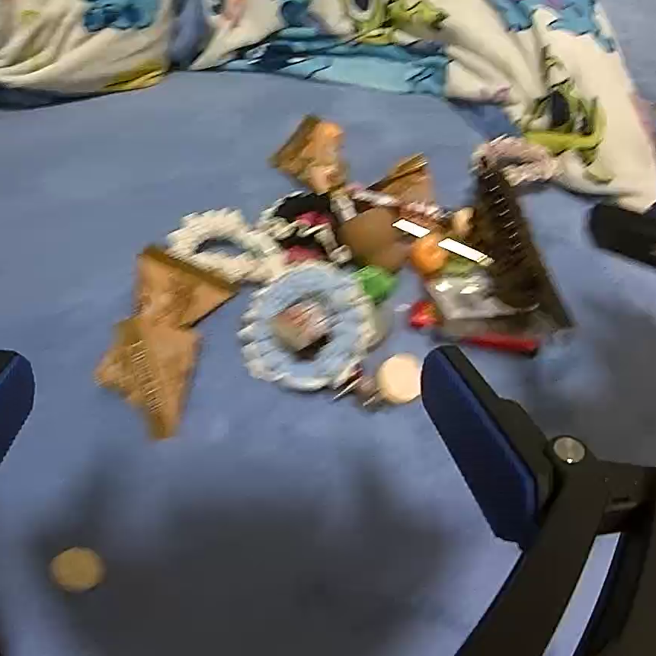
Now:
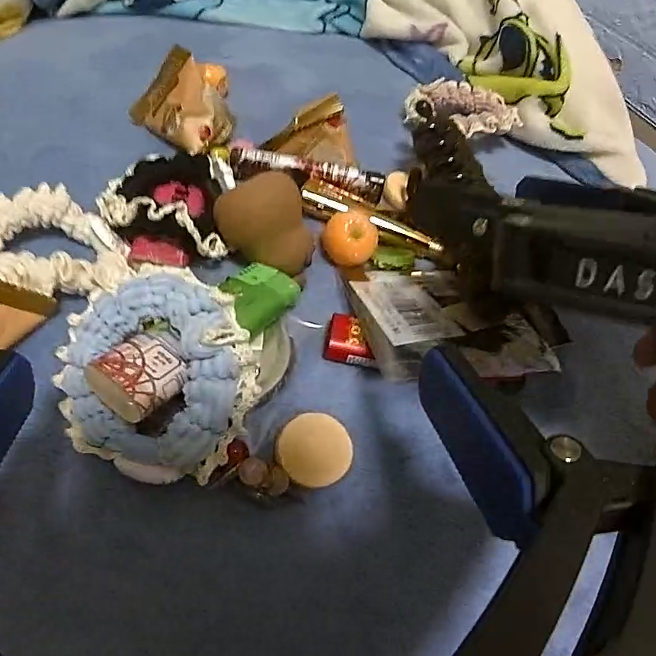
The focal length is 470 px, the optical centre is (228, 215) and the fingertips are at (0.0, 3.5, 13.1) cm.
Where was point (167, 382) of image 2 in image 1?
[320, 326]
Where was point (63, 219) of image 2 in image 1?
[235, 234]
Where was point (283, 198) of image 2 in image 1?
[384, 225]
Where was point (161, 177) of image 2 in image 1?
[304, 208]
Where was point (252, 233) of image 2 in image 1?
[365, 248]
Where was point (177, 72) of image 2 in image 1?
[309, 133]
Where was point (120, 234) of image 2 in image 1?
[280, 244]
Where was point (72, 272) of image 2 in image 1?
[248, 267]
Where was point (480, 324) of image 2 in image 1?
[510, 311]
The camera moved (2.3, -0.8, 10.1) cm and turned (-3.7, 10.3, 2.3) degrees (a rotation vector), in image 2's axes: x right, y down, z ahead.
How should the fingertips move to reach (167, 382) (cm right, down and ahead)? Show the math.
Match in image 1: (320, 326)
Lens distortion: small
Corrected for the turn = (320, 326) rotated by (3.7, -10.3, -2.3) degrees = (237, 291)
Disparity in y = 291 - 382 = -91 px
Pixels from centre = 291 - 215 = 76 px
Depth = (focal length × move down - pixels from centre × move ahead) / disparity = (470 × (-0.8) - 76 × 10.1) / (-91) = (-376 - 767.6) / (-91) = -1143.6 / (-91) = 12.6 cm
Right of the camera ≈ -1.7 cm
Down from the camera ≈ 4.7 cm
From the fingertips = (right, down, depth) - fingertips = (-1.7, 4.7, 12.6) - (0.0, 3.5, 13.1) = (-1.7, 1.2, -0.5) cm
Between the fingers? maybe
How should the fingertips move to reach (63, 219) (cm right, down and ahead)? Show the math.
Match in image 1: (235, 234)
Lens distortion: too large to triangulate
Estimated depth ≈ 18.8 cm
Right of the camera ≈ -6.9 cm
Down from the camera ≈ 0.2 cm
From the fingertips = (right, down, depth) - fingertips = (-6.9, 0.2, 18.8) - (0.0, 3.5, 13.1) = (-6.9, -3.3, 5.7) cm
Between the fingers? no
